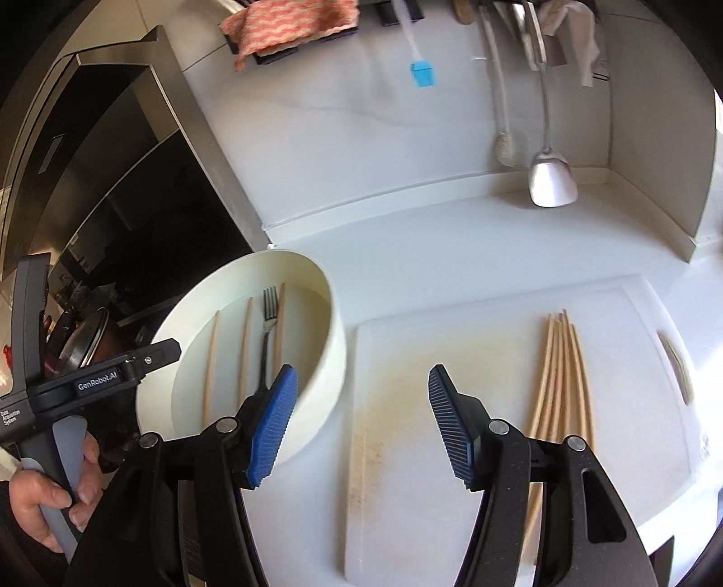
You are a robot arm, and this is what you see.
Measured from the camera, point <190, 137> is 29.0 cm away.
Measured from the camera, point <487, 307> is 27.2 cm away.
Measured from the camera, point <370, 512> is 17.8 cm away.
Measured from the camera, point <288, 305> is 34.5 cm away.
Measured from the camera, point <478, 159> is 39.8 cm away.
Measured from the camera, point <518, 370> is 21.8 cm away.
